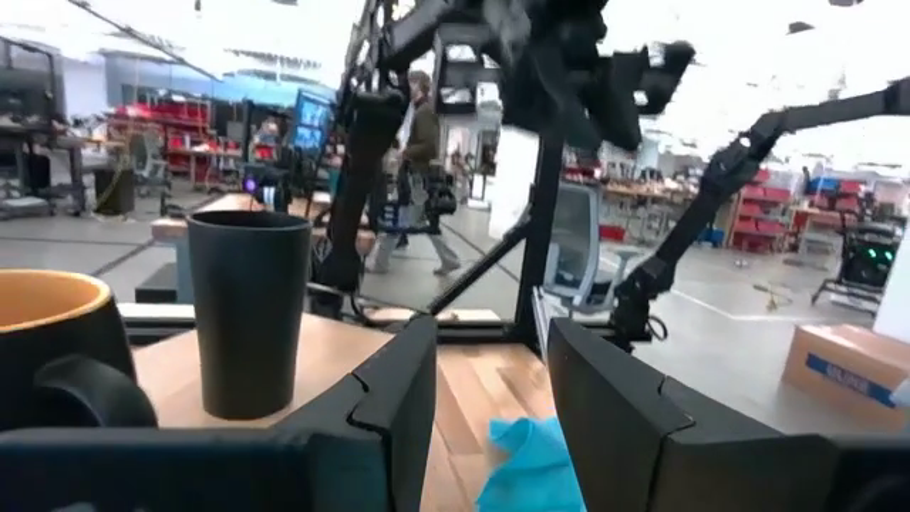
is the black cup more right than the gripper fingers
No.

How far ahead along the tool axis is the black cup from the TCP?
Approx. 15.3 cm.

